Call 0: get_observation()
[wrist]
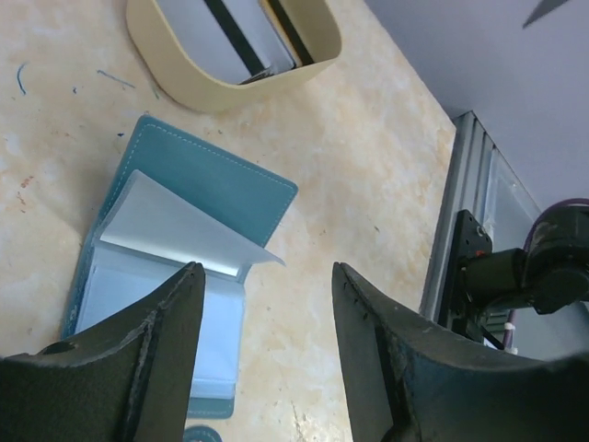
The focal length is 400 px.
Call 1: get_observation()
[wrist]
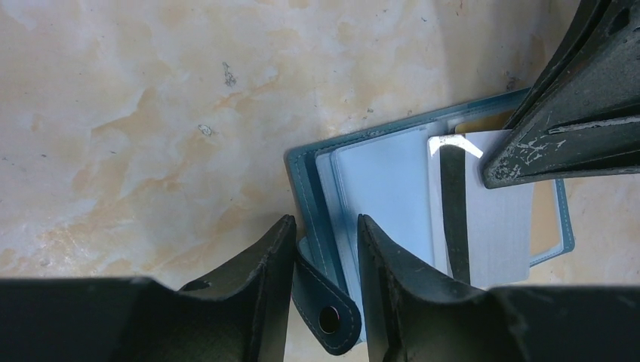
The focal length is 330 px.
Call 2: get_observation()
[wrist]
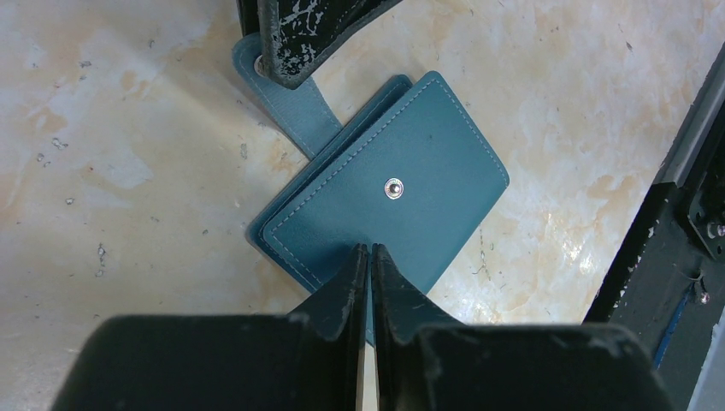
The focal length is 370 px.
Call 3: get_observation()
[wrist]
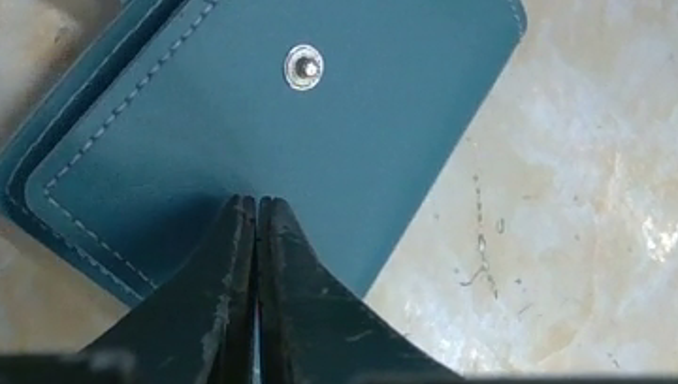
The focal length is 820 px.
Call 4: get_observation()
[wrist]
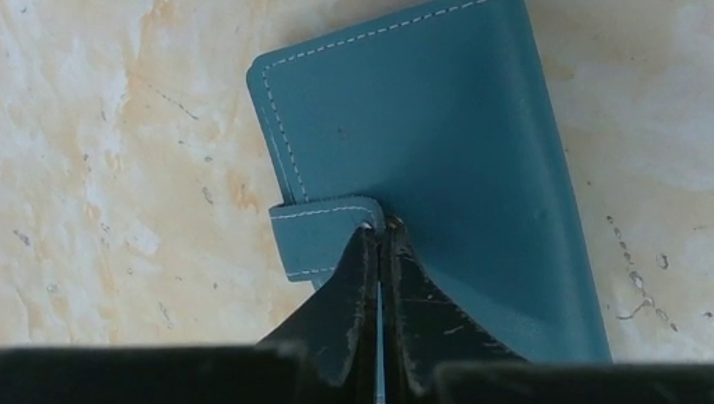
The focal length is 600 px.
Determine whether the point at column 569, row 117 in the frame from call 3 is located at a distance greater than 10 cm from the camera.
yes

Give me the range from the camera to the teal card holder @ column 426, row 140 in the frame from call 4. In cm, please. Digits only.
14.1

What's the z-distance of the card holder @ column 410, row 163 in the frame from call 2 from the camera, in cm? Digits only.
16.3

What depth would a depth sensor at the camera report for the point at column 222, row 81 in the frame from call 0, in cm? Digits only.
24.6

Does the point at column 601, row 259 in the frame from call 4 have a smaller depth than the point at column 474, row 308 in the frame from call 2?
yes

